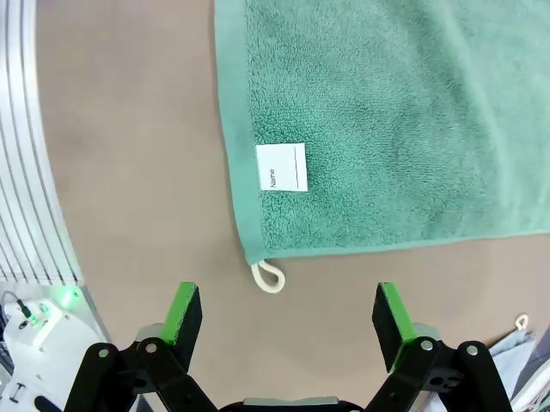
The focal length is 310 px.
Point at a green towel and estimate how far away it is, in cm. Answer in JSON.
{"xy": [387, 103], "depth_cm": 18.3}
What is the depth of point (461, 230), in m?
0.227
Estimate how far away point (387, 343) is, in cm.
11.7
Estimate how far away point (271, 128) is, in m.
0.187
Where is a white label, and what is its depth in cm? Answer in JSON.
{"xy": [281, 166], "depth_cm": 19.8}
